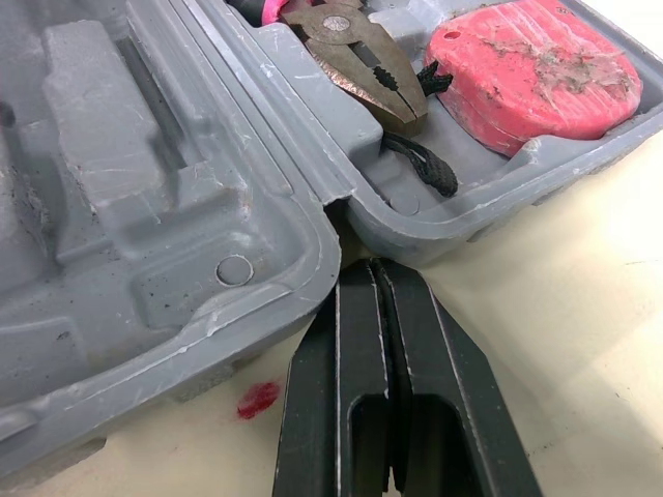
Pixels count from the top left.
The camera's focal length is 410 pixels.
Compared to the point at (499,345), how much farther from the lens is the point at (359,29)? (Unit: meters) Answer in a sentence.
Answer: Behind the point at (499,345), at a greater camera distance, sits the point at (359,29), by 0.022 m.
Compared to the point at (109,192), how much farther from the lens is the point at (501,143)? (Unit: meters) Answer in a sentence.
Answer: Behind the point at (109,192), at a greater camera distance, sits the point at (501,143), by 0.031 m.
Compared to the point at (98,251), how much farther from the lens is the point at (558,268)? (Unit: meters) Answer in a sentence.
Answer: Behind the point at (98,251), at a greater camera distance, sits the point at (558,268), by 0.021 m.
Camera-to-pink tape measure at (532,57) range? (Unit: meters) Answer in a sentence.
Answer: The distance between the lens and the pink tape measure at (532,57) is 0.116 m.
